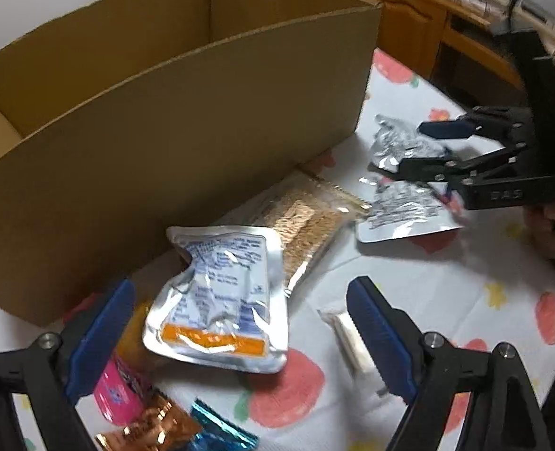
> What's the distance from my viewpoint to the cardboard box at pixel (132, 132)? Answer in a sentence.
The camera is separated from the cardboard box at pixel (132, 132) by 103 mm.
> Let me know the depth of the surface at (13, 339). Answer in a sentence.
The distance between the lens and the surface at (13, 339) is 134 mm.
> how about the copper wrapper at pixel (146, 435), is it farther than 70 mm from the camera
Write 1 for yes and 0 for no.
1
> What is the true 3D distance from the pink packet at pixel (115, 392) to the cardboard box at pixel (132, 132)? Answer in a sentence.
From the pink packet at pixel (115, 392) to the cardboard box at pixel (132, 132) it is 133 mm.
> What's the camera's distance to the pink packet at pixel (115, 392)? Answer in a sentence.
Looking through the camera, the pink packet at pixel (115, 392) is about 118 mm away.
